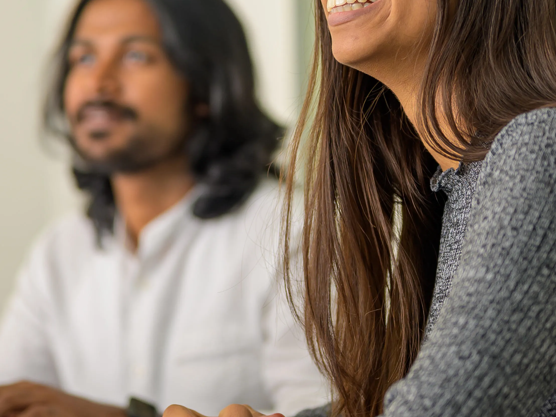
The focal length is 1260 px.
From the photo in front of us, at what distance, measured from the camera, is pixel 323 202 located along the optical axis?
54.2 inches

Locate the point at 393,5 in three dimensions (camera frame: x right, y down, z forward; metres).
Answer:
(0.11, -0.19, 1.19)

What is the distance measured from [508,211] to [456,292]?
7 centimetres

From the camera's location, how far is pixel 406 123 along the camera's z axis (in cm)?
137

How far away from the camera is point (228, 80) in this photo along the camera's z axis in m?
2.25

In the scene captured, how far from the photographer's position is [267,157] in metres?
2.25

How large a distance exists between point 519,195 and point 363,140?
1.35 ft

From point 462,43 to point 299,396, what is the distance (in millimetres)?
862

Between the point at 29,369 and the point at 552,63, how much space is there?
4.40 ft

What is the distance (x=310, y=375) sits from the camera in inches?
75.8

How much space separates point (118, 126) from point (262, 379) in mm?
506

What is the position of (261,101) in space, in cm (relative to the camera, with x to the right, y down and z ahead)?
(-3, -21, 250)

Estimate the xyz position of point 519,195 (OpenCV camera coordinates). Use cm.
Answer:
(18, -1, 96)

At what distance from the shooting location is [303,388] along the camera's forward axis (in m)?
1.90

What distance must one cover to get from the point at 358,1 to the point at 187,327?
105cm

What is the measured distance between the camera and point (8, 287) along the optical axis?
366 centimetres

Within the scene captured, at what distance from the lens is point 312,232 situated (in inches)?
54.7

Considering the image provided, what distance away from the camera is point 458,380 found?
910 mm
